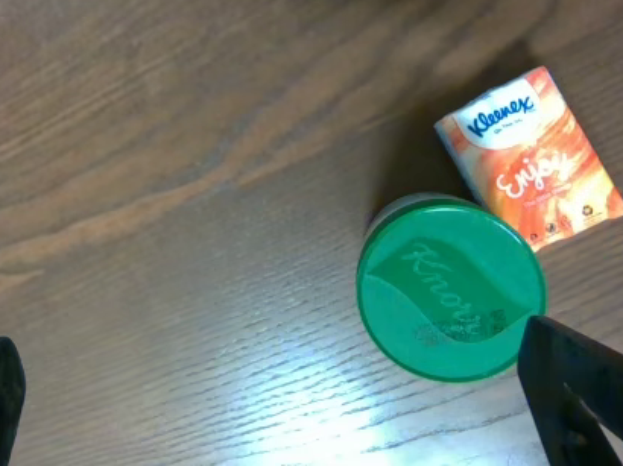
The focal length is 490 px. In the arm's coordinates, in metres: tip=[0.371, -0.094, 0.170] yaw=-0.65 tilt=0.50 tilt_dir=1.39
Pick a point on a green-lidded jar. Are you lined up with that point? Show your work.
Green-lidded jar: at (450, 275)
Where the gripper would land: (339, 259)
Error right in the picture ≈ 0.047 m
Error up in the picture ≈ 0.006 m, ignoring height (the point only appears below the landing spot because of the viewpoint)
Picture right, in the arm's axes = (cos(yaw), sin(yaw)) = (cos(-0.65), sin(-0.65)) = (0.796, -0.605)
Picture up, in the arm's axes = (-sin(yaw), cos(yaw)) = (0.605, 0.796)
Move = error right × picture right + error up × picture up = 0.047 × (0.796, -0.605) + 0.006 × (0.605, 0.796) = (0.041, -0.024) m
New position = tip + move = (0.371, -0.094) + (0.041, -0.024) = (0.412, -0.118) m
Distance to move = √(0.041² + (-0.024)²) = 0.048 m
Lined up (within 0.02 m)? 0.048 ≥ 0.02, so no
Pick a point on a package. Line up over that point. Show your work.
Package: at (514, 138)
Where the gripper would land: (339, 259)
Error right in the picture ≈ 0.079 m
Error up in the picture ≈ 0.059 m
Picture right, in the arm's axes = (cos(yaw), sin(yaw)) = (cos(-0.65), sin(-0.65)) = (0.796, -0.605)
Picture up, in the arm's axes = (-sin(yaw), cos(yaw)) = (0.605, 0.796)
Move = error right × picture right + error up × picture up = 0.079 × (0.796, -0.605) + 0.059 × (0.605, 0.796) = (0.099, -0.001) m
New position = tip + move = (0.371, -0.094) + (0.099, -0.001) = (0.470, -0.095) m
Distance to move = √(0.099² + (-0.001)²) = 0.099 m
Lined up before the move (within 0.02 m)? 0.099 ≥ 0.02, so no
